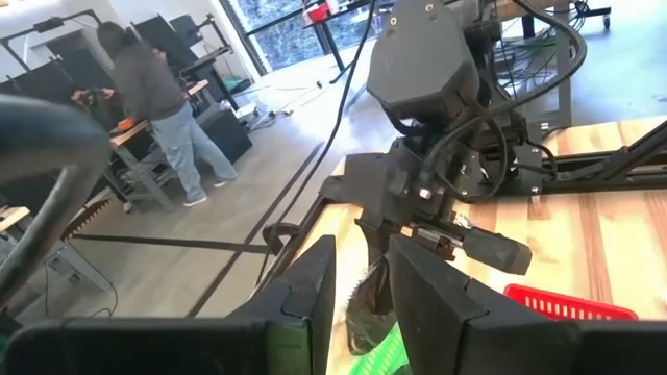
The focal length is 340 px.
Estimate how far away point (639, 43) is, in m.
2.312
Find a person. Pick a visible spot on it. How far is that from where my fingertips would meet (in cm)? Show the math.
Where the fingertips would meet: pixel (366, 249), depth ~ 11.0 cm
Person: pixel (156, 104), depth ~ 279.4 cm
Forward = object depth - fingertip depth = 279.4 - 11.0 = 268.4 cm
Right of the fingertips ~ -149.9 cm
Down from the fingertips ~ -73.6 cm
Total distance = sqrt(forward**2 + right**2 + down**2) = sqrt(268.4**2 + (-149.9)**2 + (-73.6)**2) = 316.1 cm
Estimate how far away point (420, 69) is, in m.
0.197
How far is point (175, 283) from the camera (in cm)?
236.8
